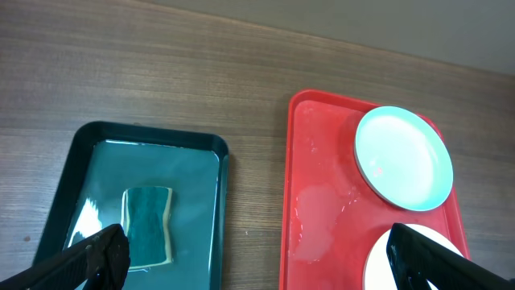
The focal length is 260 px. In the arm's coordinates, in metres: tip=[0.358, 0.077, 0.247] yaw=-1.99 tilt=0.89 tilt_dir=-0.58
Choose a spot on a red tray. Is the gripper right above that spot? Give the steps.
Red tray: at (339, 217)
Going straight down, the gripper lands at: (214, 253)
Error right in the picture ≈ 0.177 m
Error up in the picture ≈ 0.054 m
Picture right, in the arm's axes = (cos(yaw), sin(yaw)) = (cos(-1.99), sin(-1.99)) = (-0.407, -0.913)
Picture up, in the arm's axes = (-sin(yaw), cos(yaw)) = (0.913, -0.407)
Move = error right · picture right + error up · picture up = 0.177 · (-0.407, -0.913) + 0.054 · (0.913, -0.407) = (-0.023, -0.184) m
Goal = tip + move = (0.358, 0.077) + (-0.023, -0.184) = (0.335, -0.107) m
Distance to move = √((-0.023)² + (-0.184)²) = 0.185 m
Lined up (within 0.02 m)? 0.185 ≥ 0.02, so no
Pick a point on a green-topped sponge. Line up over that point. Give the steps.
Green-topped sponge: at (146, 200)
Going straight down, the gripper lands at: (214, 253)
Error right in the picture ≈ -0.086 m
Error up in the picture ≈ 0.056 m
Picture right, in the arm's axes = (cos(yaw), sin(yaw)) = (cos(-1.99), sin(-1.99)) = (-0.407, -0.913)
Picture up, in the arm's axes = (-sin(yaw), cos(yaw)) = (0.913, -0.407)
Move = error right · picture right + error up · picture up = -0.086 · (-0.407, -0.913) + 0.056 · (0.913, -0.407) = (0.086, 0.056) m
Goal = tip + move = (0.358, 0.077) + (0.086, 0.056) = (0.444, 0.133) m
Distance to move = √(0.086² + 0.056²) = 0.103 m
Lined up before the move (within 0.02 m)? 0.103 ≥ 0.02, so no
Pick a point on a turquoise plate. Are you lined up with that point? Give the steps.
Turquoise plate: at (403, 158)
Going straight down, the gripper lands at: (214, 253)
Error right in the picture ≈ 0.311 m
Error up in the picture ≈ 0.158 m
Picture right, in the arm's axes = (cos(yaw), sin(yaw)) = (cos(-1.99), sin(-1.99)) = (-0.407, -0.913)
Picture up, in the arm's axes = (-sin(yaw), cos(yaw)) = (0.913, -0.407)
Move = error right · picture right + error up · picture up = 0.311 · (-0.407, -0.913) + 0.158 · (0.913, -0.407) = (0.018, -0.348) m
Goal = tip + move = (0.358, 0.077) + (0.018, -0.348) = (0.376, -0.271) m
Distance to move = √(0.018² + (-0.348)²) = 0.348 m
Lined up (within 0.02 m)? 0.348 ≥ 0.02, so no
